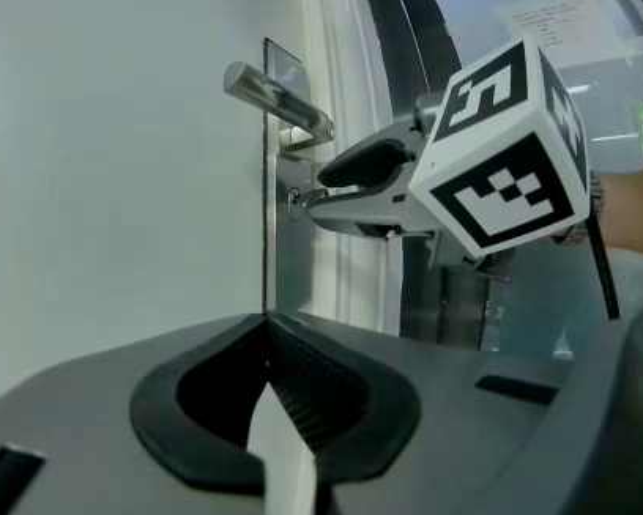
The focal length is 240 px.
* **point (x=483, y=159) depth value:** 3.3 inches.
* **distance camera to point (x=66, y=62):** 2.4 inches.
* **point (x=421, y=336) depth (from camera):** 21.4 inches.
